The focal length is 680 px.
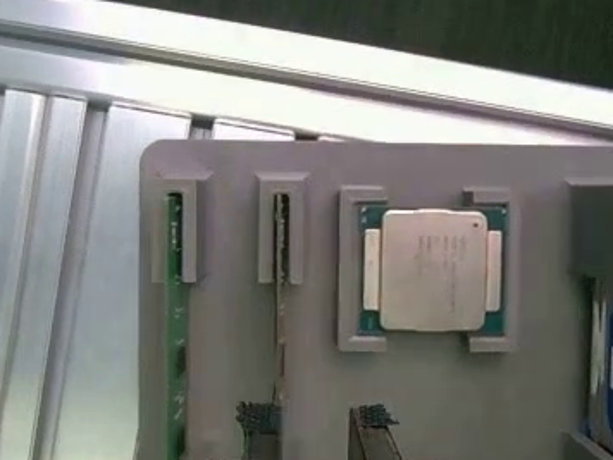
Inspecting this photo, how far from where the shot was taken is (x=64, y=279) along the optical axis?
0.842ft

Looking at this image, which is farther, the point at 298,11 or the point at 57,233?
the point at 298,11

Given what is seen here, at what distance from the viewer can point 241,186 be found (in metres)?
0.250

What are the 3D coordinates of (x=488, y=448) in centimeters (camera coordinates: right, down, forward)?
(6.9, 8.3, 25.9)

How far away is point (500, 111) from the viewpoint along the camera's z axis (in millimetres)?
263

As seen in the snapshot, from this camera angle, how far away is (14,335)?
0.843 feet

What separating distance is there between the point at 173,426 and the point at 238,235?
0.233ft

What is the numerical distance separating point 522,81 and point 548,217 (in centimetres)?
5.3

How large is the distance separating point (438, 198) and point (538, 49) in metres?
0.971

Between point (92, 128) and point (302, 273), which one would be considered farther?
point (92, 128)

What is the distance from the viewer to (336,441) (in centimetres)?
25.5

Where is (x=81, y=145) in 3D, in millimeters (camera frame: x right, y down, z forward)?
(-86, -32, 255)

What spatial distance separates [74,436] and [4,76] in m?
0.140

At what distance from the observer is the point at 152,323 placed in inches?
9.88

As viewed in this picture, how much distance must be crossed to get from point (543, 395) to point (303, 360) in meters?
0.092

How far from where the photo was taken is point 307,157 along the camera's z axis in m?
0.252

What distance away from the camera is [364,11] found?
1.098 metres

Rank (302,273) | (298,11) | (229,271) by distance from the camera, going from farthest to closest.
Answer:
1. (298,11)
2. (229,271)
3. (302,273)

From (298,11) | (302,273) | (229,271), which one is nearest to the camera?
(302,273)

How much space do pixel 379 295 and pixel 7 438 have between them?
6.02 inches

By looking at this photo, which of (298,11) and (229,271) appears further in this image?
(298,11)

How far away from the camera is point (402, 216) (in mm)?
240

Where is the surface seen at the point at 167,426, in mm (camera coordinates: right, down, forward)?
(-47, 66, 228)
